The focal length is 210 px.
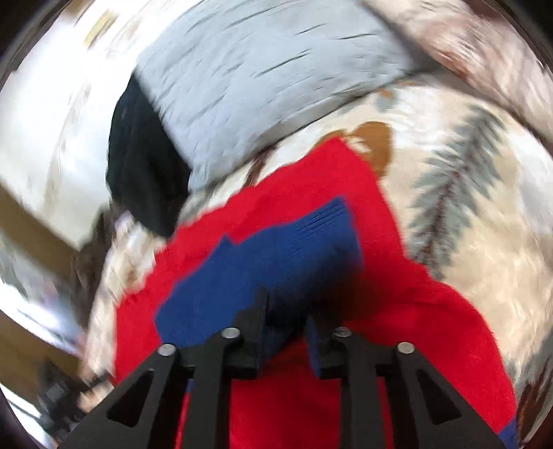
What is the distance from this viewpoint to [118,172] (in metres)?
0.360

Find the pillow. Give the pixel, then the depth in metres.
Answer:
(276, 69), 0.232 metres

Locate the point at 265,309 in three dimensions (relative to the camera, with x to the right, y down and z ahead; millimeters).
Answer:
(-7, 35, 96)

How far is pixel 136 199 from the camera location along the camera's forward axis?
35.1 cm

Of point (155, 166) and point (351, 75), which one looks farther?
point (155, 166)

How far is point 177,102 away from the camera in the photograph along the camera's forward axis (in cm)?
26.9

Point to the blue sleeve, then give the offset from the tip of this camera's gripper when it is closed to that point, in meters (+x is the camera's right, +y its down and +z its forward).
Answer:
(276,261), offset (-0.003, -0.020, 0.004)

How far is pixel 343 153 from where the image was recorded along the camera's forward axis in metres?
0.169

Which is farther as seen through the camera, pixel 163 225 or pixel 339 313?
pixel 163 225

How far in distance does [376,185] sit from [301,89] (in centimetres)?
20.1

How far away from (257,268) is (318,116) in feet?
0.805

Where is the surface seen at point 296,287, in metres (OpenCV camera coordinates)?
(0.009, 0.030, 0.119)

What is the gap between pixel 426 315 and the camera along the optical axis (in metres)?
0.087

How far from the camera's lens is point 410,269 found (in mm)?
98

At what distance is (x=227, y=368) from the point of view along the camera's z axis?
0.064m

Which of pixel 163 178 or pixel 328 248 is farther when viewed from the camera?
pixel 163 178

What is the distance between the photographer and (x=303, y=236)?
13.3cm

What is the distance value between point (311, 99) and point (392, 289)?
0.268 metres

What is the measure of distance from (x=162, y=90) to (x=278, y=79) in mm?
207
